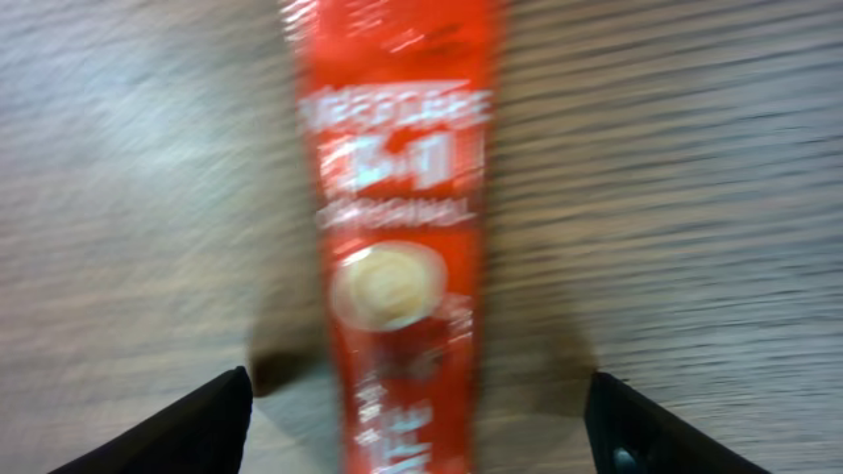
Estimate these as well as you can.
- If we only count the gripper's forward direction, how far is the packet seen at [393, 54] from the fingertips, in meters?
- 0.008 meters.
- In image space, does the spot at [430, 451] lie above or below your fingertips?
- Below.
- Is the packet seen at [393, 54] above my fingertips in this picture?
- Yes.
